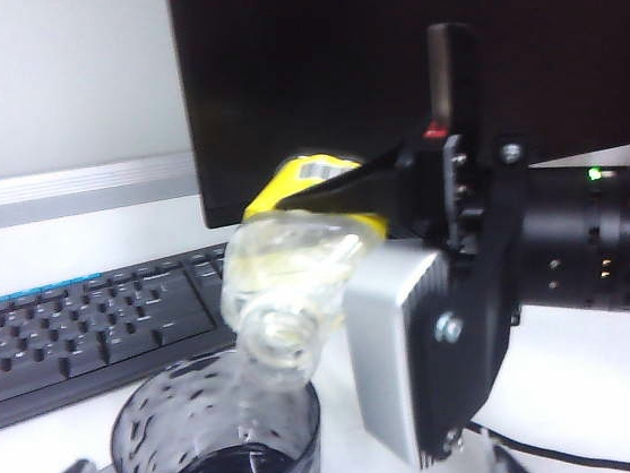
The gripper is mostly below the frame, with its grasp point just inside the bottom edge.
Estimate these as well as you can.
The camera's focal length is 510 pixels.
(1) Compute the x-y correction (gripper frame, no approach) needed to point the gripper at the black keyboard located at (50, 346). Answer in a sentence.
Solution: It's 186 mm to the left and 137 mm down in the gripper's frame.
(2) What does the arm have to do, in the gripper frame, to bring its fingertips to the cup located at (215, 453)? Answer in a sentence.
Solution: Shift 50 mm to the left, 115 mm down and 102 mm forward.
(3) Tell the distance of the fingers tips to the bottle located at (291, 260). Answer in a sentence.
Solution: The straight-line distance between the gripper tips and the bottle located at (291, 260) is 105 mm.
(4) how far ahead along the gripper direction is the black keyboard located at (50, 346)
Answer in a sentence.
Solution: The gripper's remaining advance to be level with the black keyboard located at (50, 346) is 208 mm.
